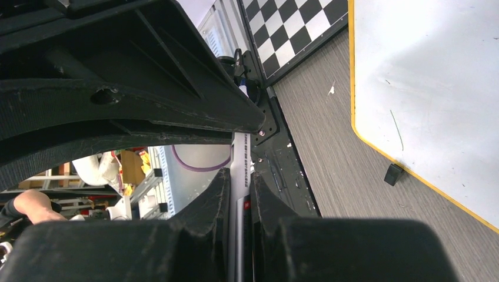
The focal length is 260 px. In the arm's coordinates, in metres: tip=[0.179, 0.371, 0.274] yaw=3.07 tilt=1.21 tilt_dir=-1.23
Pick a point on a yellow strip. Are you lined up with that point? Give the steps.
Yellow strip: at (472, 214)
Spot straight below the gripper: (383, 178)
Offset right in the picture: about 0.079 m
Offset up in the picture: about -0.036 m
Picture right, in the arm's axes = (cos(yaw), sin(yaw)) = (cos(3.07), sin(3.07)) = (-0.997, 0.072)
Picture up, in the arm's axes = (-sin(yaw), cos(yaw)) = (-0.072, -0.997)
Move = offset right * picture right + offset up * picture up = 0.079 * (-0.997, 0.072) + (-0.036) * (-0.072, -0.997) = (-0.076, 0.042) m
Goal = tip + move = (0.179, 0.371) + (-0.076, 0.042) = (0.103, 0.413) m
Distance to move = sqrt((-0.076)^2 + 0.042^2) = 0.087 m
Lined up (within 0.02 m)? 0.087 >= 0.02, so no
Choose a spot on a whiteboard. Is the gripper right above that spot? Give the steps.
Whiteboard: at (425, 41)
Spot straight below the gripper: (383, 178)
Offset right in the picture: about 0.079 m
Offset up in the picture: about 0.093 m
Picture right, in the arm's axes = (cos(yaw), sin(yaw)) = (cos(3.07), sin(3.07)) = (-0.997, 0.072)
Picture up, in the arm's axes = (-sin(yaw), cos(yaw)) = (-0.072, -0.997)
Move = offset right * picture right + offset up * picture up = 0.079 * (-0.997, 0.072) + 0.093 * (-0.072, -0.997) = (-0.085, -0.087) m
Goal = tip + move = (0.179, 0.371) + (-0.085, -0.087) = (0.094, 0.284) m
Distance to move = sqrt((-0.085)^2 + (-0.087)^2) = 0.122 m
Lined up (within 0.02 m)? 0.122 >= 0.02, so no
